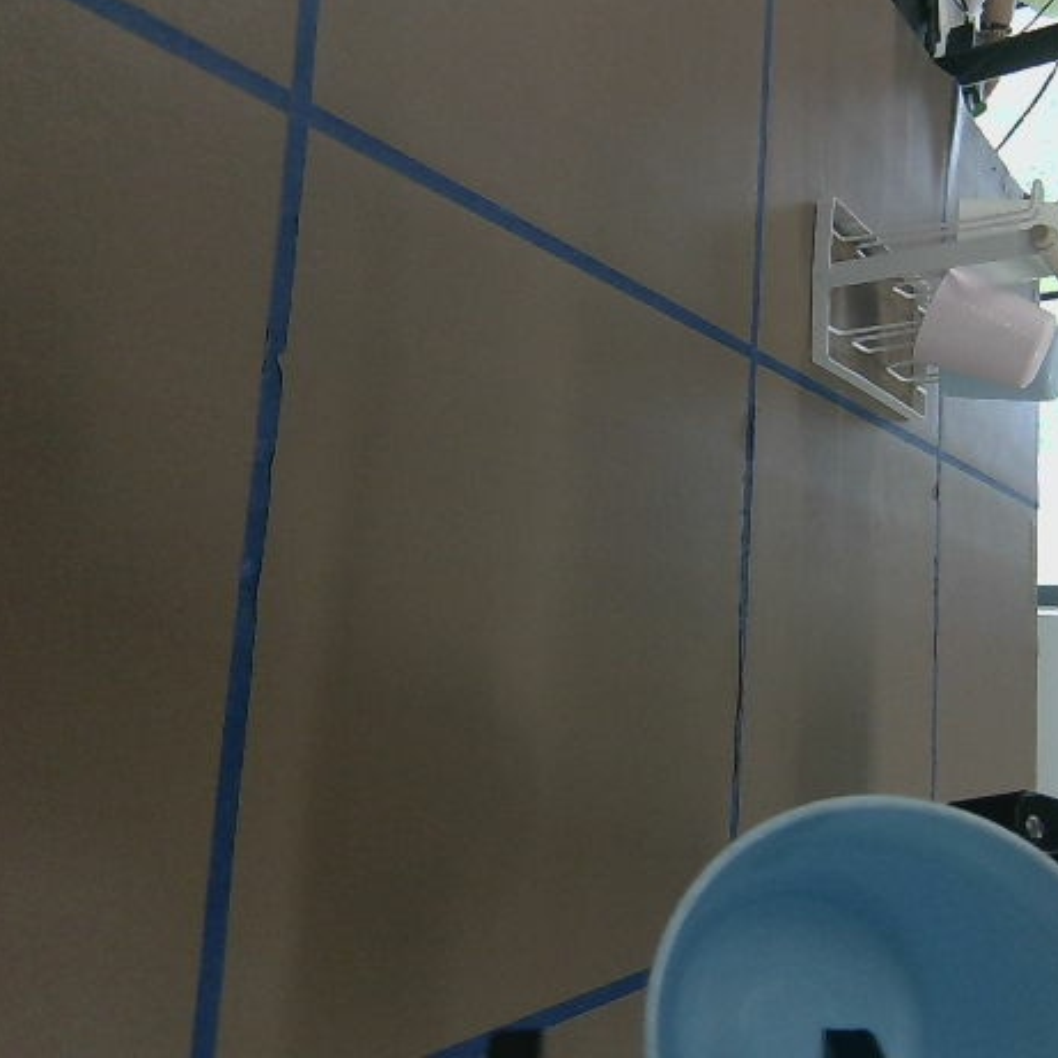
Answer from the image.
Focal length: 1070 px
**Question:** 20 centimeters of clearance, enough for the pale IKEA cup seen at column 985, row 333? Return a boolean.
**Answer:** True

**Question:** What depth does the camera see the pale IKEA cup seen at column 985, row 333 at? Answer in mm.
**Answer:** Around 767 millimeters

